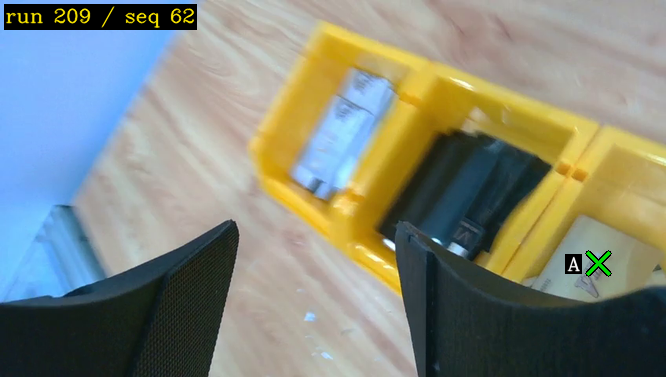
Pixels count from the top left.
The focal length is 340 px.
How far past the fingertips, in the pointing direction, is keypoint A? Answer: I'd say 3.5 cm.
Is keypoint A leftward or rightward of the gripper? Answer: For keypoint A, it's right.
